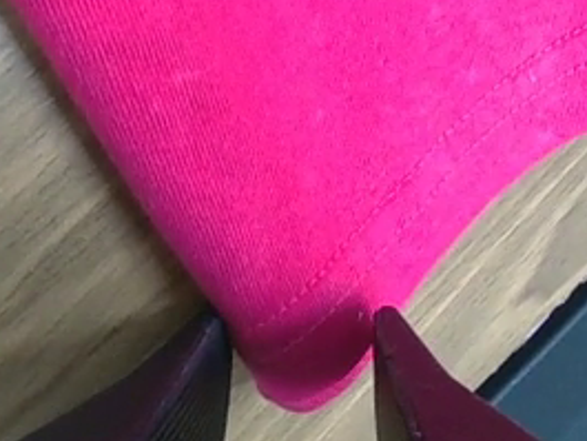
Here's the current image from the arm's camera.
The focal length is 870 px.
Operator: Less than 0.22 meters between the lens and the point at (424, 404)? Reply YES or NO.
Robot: YES
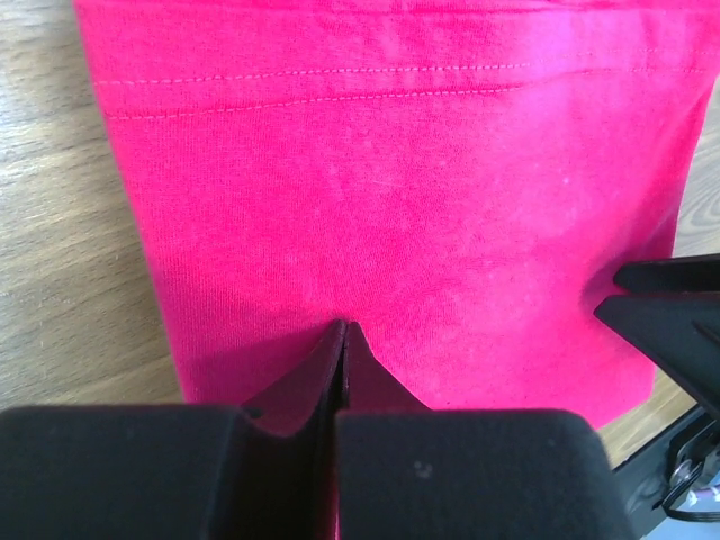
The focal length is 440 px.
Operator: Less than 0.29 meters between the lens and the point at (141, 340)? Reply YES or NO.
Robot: YES
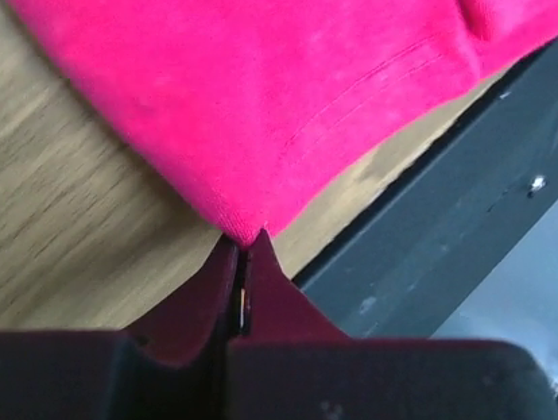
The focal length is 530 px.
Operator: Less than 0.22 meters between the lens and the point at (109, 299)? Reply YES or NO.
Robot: YES
